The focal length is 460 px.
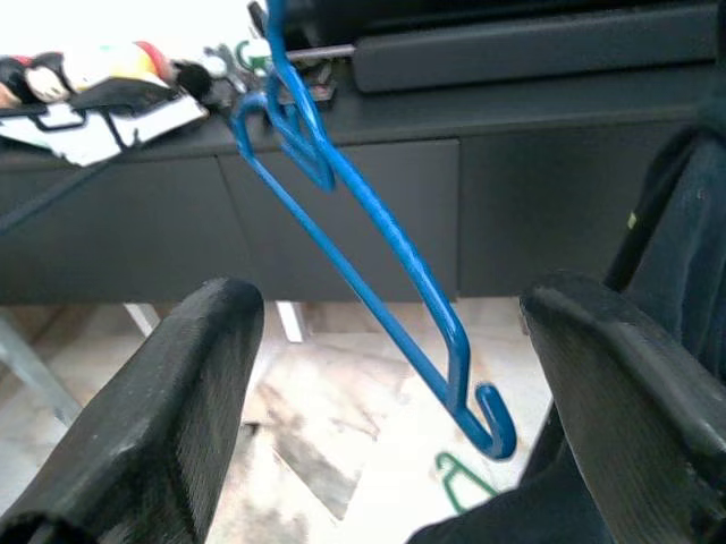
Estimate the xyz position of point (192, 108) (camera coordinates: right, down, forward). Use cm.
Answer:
(-29.0, -27.3, 76.1)

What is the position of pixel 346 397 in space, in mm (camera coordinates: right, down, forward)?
(-46, 260, 977)

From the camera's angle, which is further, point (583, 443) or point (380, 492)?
point (380, 492)

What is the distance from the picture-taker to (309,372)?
1.040 meters

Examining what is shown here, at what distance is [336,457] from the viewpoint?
0.880 metres

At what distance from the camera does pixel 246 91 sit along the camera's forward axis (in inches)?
32.65

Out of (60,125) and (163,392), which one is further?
(60,125)

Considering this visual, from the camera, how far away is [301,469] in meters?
0.868

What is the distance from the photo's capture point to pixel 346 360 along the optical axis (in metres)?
1.053

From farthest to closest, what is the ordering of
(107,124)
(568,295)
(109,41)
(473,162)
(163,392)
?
(109,41) > (107,124) > (473,162) > (568,295) > (163,392)

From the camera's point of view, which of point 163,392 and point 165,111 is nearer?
point 163,392

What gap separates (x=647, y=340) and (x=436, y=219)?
0.676 meters

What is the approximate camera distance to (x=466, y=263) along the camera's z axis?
0.791m

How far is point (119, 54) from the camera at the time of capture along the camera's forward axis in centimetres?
92.7

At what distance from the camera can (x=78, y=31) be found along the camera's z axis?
99.0cm

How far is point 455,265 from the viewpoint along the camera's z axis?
0.795 metres

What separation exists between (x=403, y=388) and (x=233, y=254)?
1.450ft

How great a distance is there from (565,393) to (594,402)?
0.037ft

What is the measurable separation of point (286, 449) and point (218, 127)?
0.607 meters

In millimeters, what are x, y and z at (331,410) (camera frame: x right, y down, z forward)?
(-76, 282, 957)

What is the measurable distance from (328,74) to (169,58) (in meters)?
0.411

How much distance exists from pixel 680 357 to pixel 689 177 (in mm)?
191

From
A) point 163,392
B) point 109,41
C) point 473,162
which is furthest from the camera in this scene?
point 109,41
